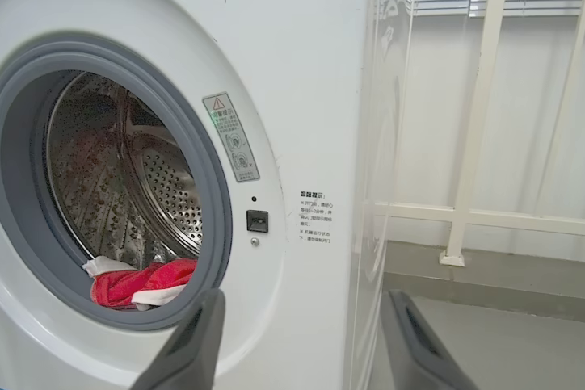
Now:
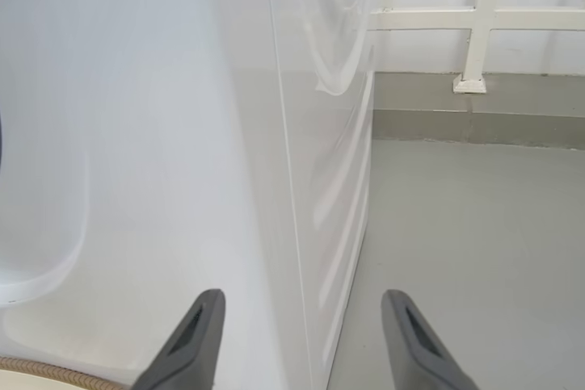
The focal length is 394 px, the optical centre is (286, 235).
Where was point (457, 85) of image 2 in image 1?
[442, 259]
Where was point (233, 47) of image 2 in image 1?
[349, 287]
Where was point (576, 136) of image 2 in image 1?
[535, 307]
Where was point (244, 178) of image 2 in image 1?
[342, 332]
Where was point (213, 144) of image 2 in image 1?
[333, 318]
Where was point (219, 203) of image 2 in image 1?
[328, 342]
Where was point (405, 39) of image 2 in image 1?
[403, 222]
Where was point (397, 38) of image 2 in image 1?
[398, 220]
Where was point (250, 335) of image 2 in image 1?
out of view
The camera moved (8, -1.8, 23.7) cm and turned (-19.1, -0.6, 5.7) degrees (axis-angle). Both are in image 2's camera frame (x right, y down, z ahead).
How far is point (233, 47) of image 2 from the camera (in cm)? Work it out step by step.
In image 1: (349, 287)
Lens distortion: small
Corrected for the turn = (349, 287) rotated by (19.1, 0.6, -5.7) degrees = (353, 148)
Parallax in x = 353 - 233 = 120 px
Pixels from centre = 353 - 286 = 67 px
Depth = (focal length * move right - pixels from centre * move ahead) / parallax = (394 * 8 - 67 * 23.7) / 120 = (3152 - 1587.9) / 120 = 1564.1 / 120 = 13.0 cm
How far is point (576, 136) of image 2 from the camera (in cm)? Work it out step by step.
In image 1: (535, 307)
Lens distortion: too large to triangulate
Estimated depth: about 81.1 cm
